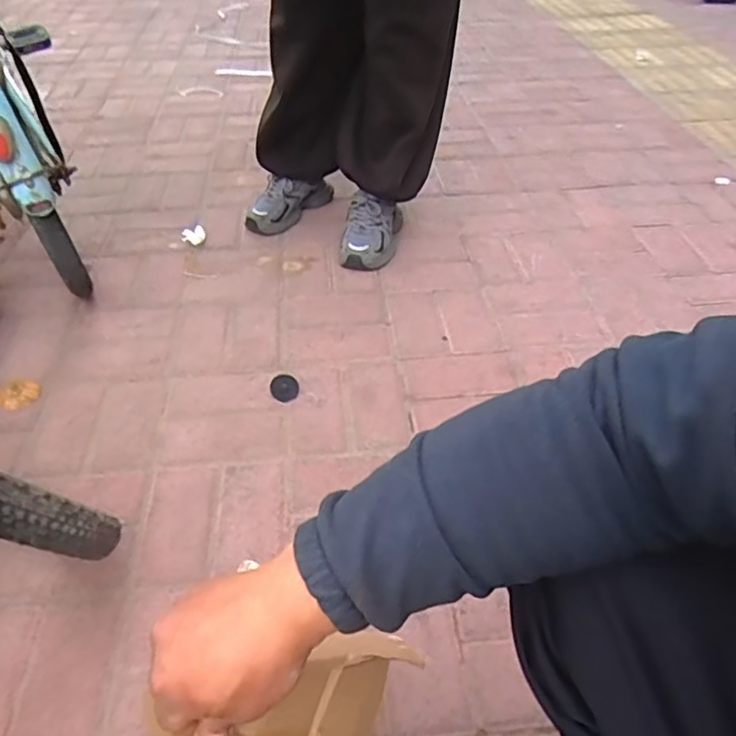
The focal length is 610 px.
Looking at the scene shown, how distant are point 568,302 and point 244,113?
1.163 meters

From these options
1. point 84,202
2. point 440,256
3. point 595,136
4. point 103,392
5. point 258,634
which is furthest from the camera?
point 595,136

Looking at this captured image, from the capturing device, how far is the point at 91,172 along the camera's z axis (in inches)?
61.67

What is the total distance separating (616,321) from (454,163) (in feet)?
2.256

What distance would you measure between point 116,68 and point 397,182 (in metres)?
1.351

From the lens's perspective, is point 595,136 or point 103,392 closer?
point 103,392

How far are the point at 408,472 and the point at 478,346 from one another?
76.5 centimetres

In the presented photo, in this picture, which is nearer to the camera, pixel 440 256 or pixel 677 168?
pixel 440 256

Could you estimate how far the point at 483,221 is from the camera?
140.8 cm

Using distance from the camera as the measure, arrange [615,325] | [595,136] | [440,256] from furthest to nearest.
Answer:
[595,136] > [440,256] > [615,325]

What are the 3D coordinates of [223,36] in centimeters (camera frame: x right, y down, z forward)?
(-54.2, -124.0, 228.6)

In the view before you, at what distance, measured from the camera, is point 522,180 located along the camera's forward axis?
1550mm

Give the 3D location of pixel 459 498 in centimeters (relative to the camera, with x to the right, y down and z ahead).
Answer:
(5.0, 7.1, 33.4)

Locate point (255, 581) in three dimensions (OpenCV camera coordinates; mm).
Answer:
(-68, 130, 370)

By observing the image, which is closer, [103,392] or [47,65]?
[103,392]

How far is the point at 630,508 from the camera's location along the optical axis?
324 mm

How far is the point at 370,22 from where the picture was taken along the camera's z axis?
107.2 centimetres

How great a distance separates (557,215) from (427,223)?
11.91 inches

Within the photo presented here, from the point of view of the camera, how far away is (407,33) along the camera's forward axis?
3.503 feet

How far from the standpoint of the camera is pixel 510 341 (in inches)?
43.46

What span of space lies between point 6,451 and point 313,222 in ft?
2.565

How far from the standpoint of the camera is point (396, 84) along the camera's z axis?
3.727 feet

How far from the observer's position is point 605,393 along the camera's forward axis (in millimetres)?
322
